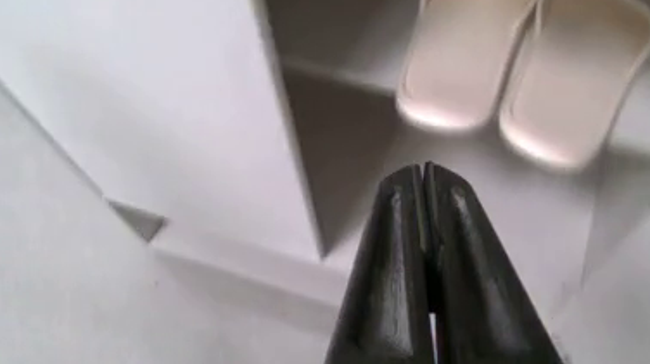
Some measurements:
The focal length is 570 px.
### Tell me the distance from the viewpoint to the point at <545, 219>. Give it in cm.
62 cm

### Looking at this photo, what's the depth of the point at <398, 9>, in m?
0.47 m

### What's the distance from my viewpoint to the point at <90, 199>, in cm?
85 cm

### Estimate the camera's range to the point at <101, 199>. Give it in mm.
848 mm

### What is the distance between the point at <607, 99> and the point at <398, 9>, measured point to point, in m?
0.18 m

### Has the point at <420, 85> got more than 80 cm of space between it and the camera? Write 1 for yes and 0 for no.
0

